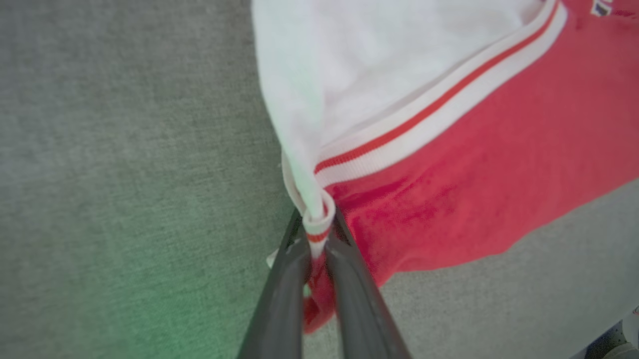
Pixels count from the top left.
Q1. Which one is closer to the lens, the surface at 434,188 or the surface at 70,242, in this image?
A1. the surface at 70,242

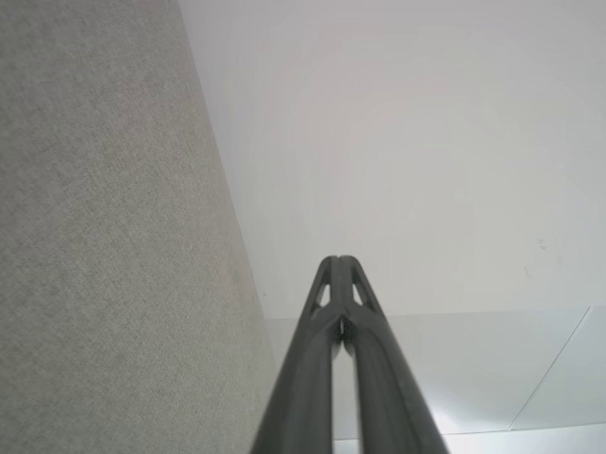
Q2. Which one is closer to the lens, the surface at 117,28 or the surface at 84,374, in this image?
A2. the surface at 84,374

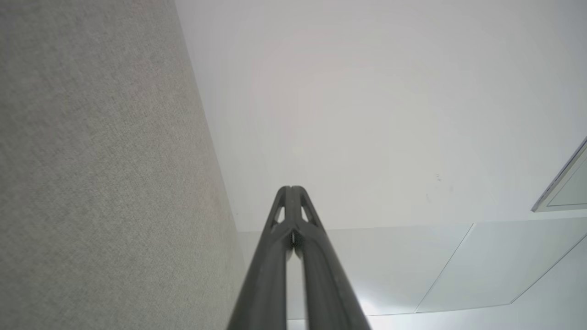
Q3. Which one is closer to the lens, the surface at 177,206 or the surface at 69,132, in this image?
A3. the surface at 69,132

